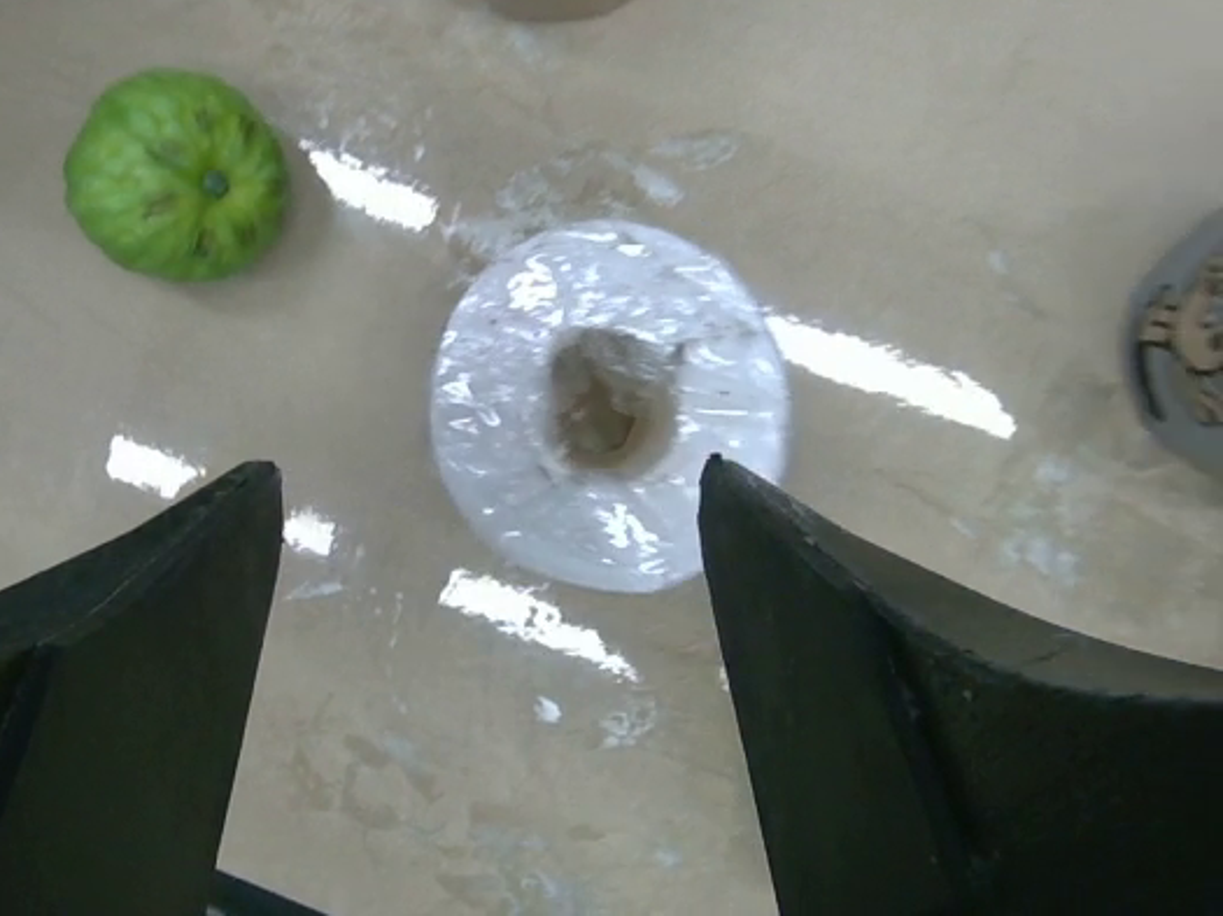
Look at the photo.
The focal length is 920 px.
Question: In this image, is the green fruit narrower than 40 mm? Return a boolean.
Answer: false

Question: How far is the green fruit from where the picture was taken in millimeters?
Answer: 295 mm

